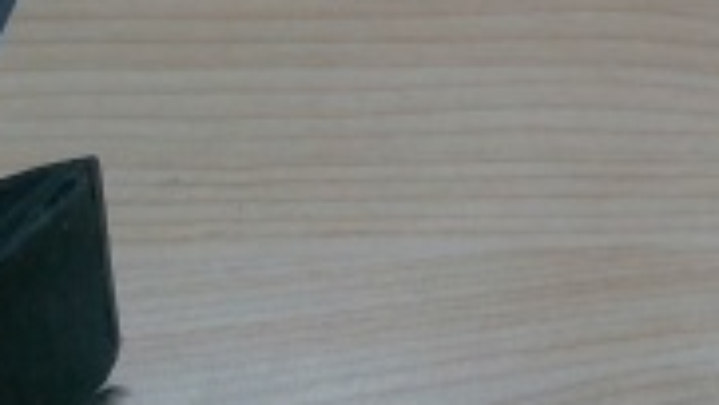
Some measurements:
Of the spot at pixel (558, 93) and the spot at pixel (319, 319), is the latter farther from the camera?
No

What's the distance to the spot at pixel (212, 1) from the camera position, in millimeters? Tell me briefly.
The camera is 227 millimetres from the spot at pixel (212, 1).

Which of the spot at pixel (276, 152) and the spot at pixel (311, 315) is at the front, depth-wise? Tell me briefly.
That would be the spot at pixel (311, 315).

